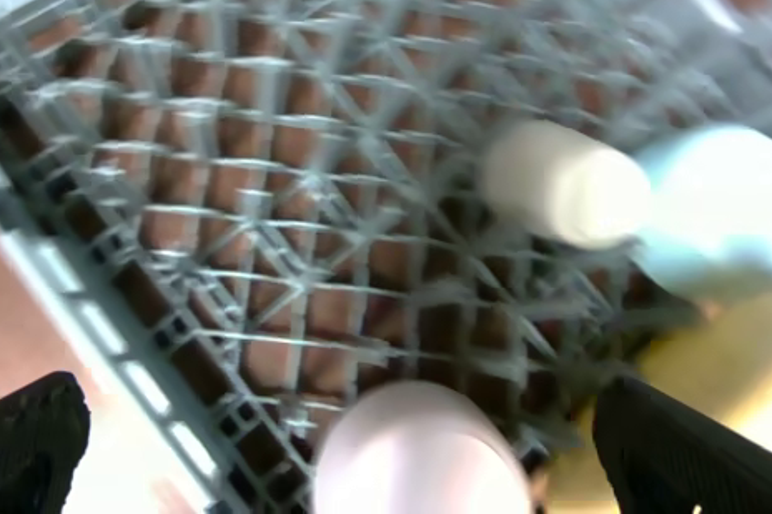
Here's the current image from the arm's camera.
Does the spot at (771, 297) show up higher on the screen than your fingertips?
Yes.
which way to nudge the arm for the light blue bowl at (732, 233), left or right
Should be right.
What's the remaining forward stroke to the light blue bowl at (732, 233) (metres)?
Still 0.218 m.
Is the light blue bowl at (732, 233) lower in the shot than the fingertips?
No.
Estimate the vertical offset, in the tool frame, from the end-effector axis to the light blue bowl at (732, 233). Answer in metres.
You'd move 0.081 m down.
